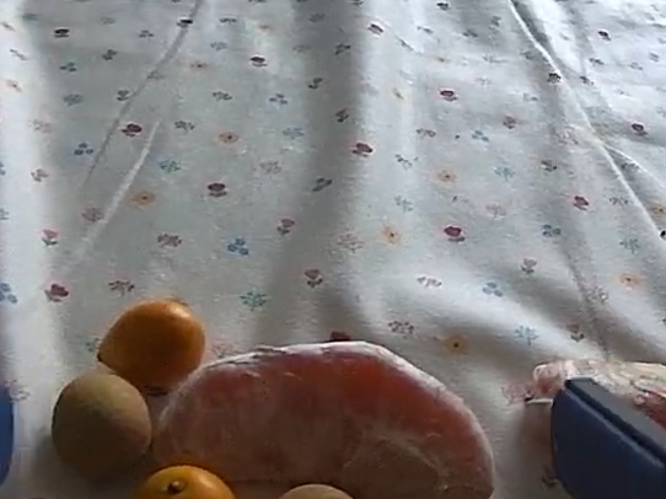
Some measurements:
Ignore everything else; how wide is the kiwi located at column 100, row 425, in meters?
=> 0.026m
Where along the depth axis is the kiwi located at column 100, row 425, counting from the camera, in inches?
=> 8.7in
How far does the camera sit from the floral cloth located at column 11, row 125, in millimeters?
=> 327mm
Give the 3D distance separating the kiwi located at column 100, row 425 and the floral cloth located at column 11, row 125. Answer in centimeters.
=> 14.4cm
